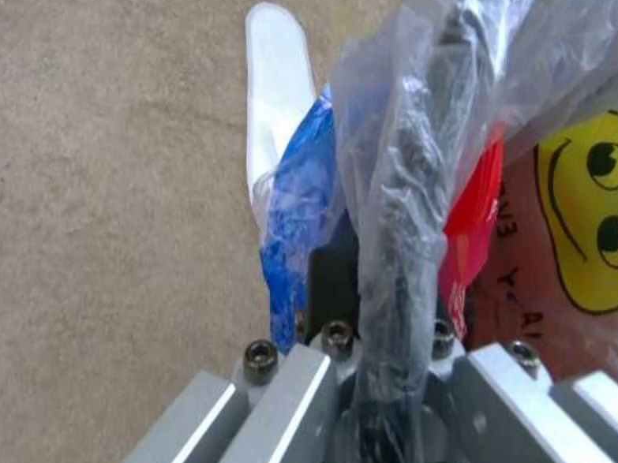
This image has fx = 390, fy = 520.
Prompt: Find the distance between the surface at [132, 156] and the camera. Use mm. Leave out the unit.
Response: 390

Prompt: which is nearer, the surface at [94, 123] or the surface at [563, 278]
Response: surface at [563, 278]

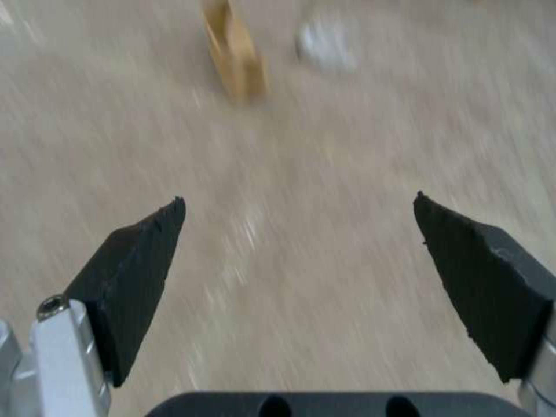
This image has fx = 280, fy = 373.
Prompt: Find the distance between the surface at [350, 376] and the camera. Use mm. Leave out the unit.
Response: 364

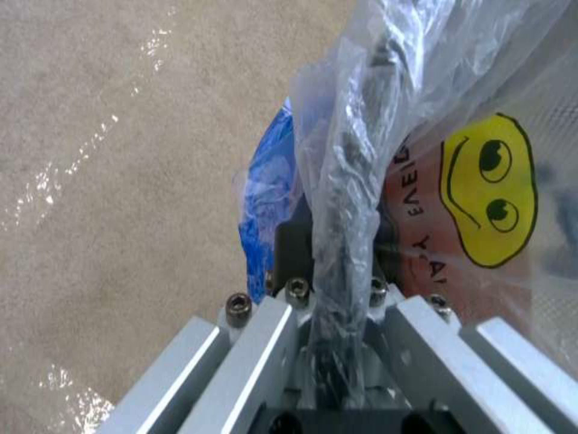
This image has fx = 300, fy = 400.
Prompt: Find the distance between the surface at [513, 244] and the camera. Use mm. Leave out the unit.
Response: 186

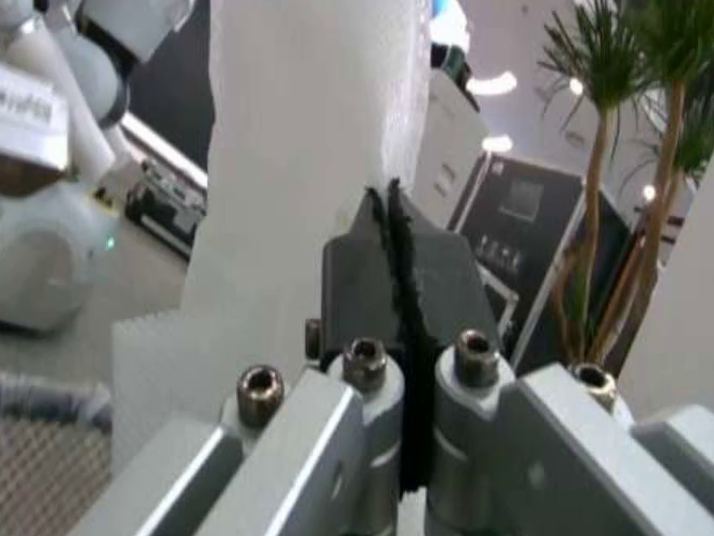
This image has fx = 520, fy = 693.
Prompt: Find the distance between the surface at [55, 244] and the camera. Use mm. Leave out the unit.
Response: 1045

